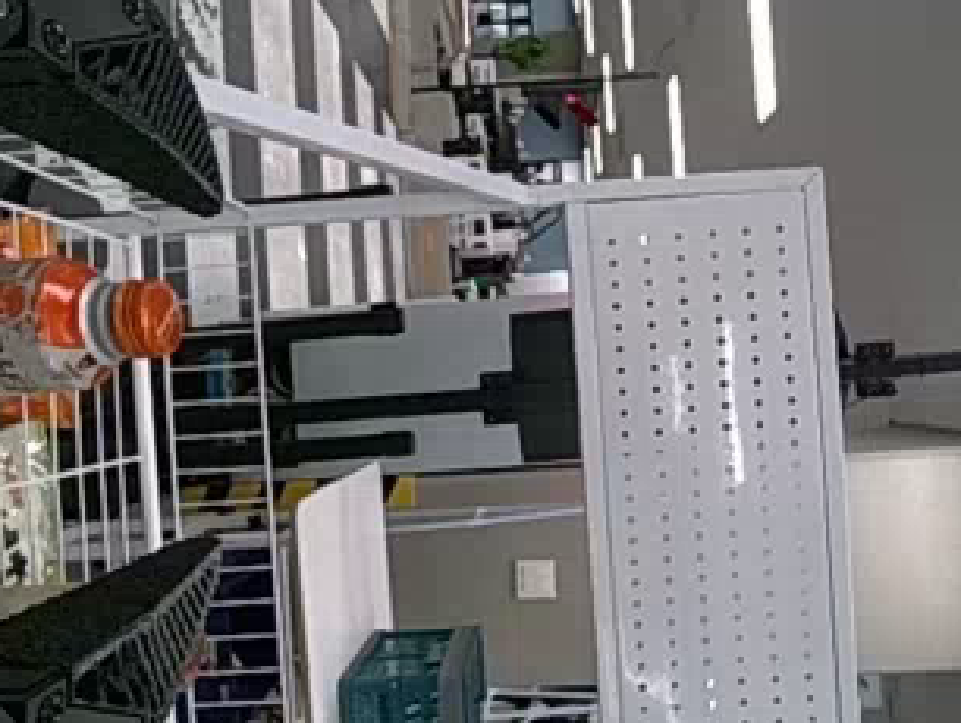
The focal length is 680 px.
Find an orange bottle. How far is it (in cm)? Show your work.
Pixel: (29, 325)
Edge pixels: (45, 261), (55, 387)
Span in the image = sqrt((55 - 45)^2 + (387 - 261)^2) = 126 px
Physical span ≈ 5.8 cm
Distance from the camera = focal length * physical span / span in the image = 680 * 5.8 / 126 = 31.3 cm
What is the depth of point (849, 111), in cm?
296.4
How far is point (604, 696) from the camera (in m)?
0.509
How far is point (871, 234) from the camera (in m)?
2.814
